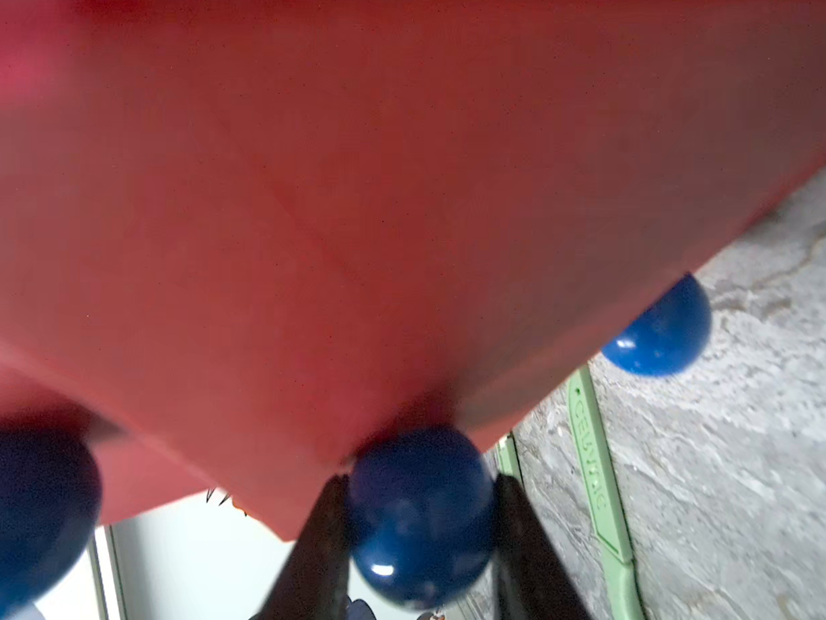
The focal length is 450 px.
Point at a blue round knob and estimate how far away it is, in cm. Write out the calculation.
Position in the image: (418, 517)
Endpoints: (350, 525), (493, 510)
Size in pixels = sqrt((493 - 350)**2 + (525 - 510)**2) = 144 px
Actual size ~ 2.6 cm
Depth = focal length * actual size / size in pixels = 450 * 2.6 / 144 = 8.1 cm
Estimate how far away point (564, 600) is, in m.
0.06
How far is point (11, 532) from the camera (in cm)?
7.2
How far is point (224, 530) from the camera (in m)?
0.56
